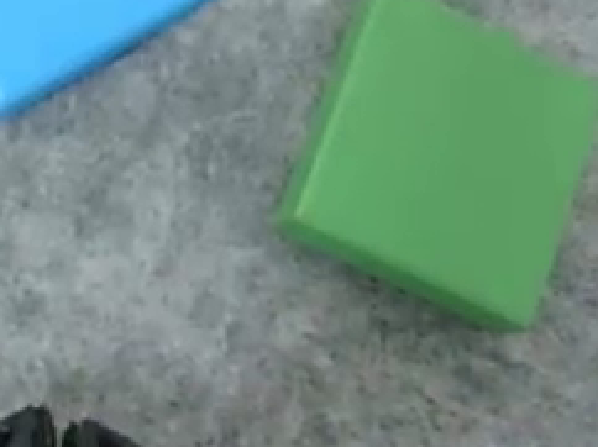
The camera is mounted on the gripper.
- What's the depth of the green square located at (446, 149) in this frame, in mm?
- Roughly 144mm.
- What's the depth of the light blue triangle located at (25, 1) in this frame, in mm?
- Roughly 137mm.
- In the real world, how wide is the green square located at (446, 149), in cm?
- I'd say 3.6cm.
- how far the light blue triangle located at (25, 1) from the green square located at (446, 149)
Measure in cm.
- That's roughly 5.7cm.
